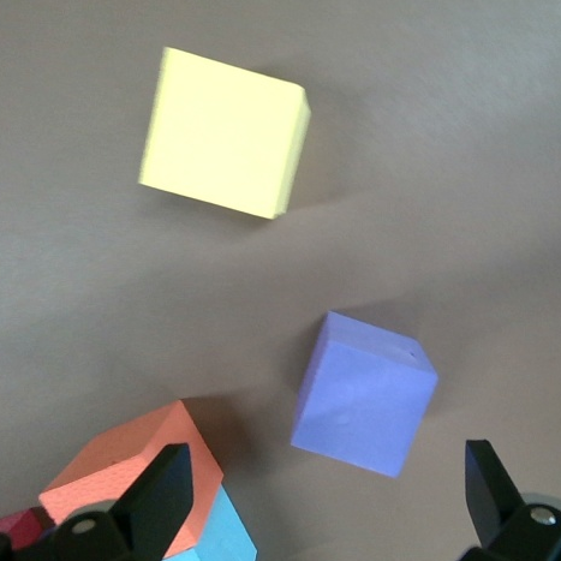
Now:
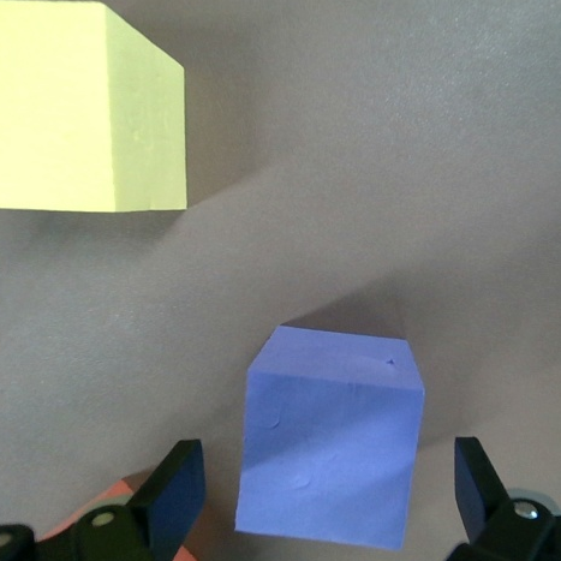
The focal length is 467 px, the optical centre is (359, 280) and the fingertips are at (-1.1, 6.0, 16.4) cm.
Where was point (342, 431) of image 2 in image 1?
[378, 393]
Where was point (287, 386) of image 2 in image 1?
[349, 356]
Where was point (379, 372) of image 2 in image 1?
[406, 359]
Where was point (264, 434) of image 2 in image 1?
[328, 385]
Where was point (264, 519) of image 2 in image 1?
[313, 441]
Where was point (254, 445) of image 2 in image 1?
[319, 391]
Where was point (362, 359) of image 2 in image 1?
[394, 348]
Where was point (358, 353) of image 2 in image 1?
[390, 343]
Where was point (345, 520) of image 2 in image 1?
[365, 452]
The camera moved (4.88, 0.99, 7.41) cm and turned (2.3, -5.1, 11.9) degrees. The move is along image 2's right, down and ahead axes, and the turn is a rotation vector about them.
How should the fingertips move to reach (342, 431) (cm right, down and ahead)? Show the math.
In image 1: (378, 393)
Lens distortion: small
Without the rotation = (378, 393) rotated by (-2.3, 5.1, -11.9) degrees = (445, 403)
Shift in x = 445 − 342 = 103 px
Pixels from centre = 445 − 359 = 86 px
Depth = (focal length × move right − pixels from centre × move ahead) / shift = (467 × 4.88 − 86 × 7.41) / 103 = (2278.96 − 637.26) / 103 = 1641.7 / 103 = 15.9 cm
Right of the camera = (x − centre x) × depth / focal length = (342 − 359) × 15.9 / 467 = -0.6 cm
Down from the camera = (y − centre y) × depth / focal length = (431 − 280) × 15.9 / 467 = 5.1 cm
Offset = (right, down, depth) − fingertips = (-0.6, 5.1, 15.9) − (-1.1, 6.0, 16.4) = (0.5, -0.9, -0.5) cm
Between the fingers? yes
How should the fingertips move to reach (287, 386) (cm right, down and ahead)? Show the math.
In image 1: (349, 356)
Lens distortion: small
Without the rotation = (349, 356) rotated by (-2.3, 5.1, -11.9) degrees = (408, 372)
Shift in x = 408 − 287 = 121 px
Pixels from centre = 408 − 359 = 49 px
Depth = (focal length × move right − pixels from centre × move ahead) / shift = (467 × 4.88 − 49 × 7.41) / 121 = (2278.96 − 363.09) / 121 = 1915.87 / 121 = 15.8 cm
Right of the camera = (x − centre x) × depth / focal length = (287 − 359) × 15.8 / 467 = -2.4 cm
Down from the camera = (y − centre y) × depth / focal length = (386 − 280) × 15.8 / 467 = 3.6 cm
Offset = (right, down, depth) − fingertips = (-2.4, 3.6, 15.8) − (-1.1, 6.0, 16.4) = (-1.3, -2.4, -0.6) cm
Between the fingers? no
